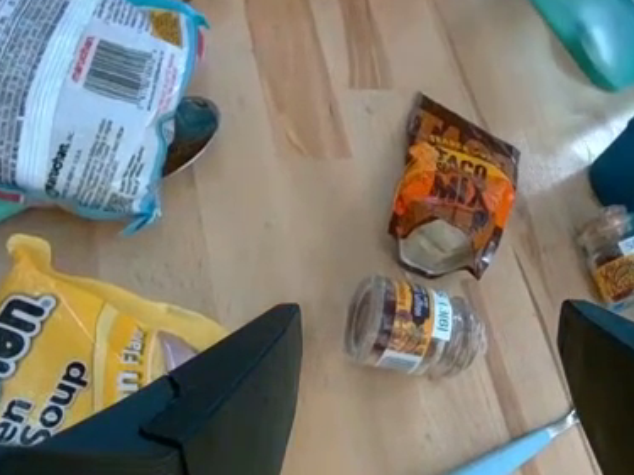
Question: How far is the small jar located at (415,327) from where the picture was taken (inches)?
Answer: 9.3

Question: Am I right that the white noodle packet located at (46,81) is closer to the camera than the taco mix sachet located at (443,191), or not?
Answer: yes

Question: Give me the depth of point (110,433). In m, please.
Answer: 0.063

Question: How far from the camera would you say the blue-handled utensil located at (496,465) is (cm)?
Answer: 25.2

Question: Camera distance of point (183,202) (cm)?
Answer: 27.5

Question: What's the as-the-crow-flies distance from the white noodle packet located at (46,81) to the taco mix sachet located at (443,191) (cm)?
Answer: 18.5

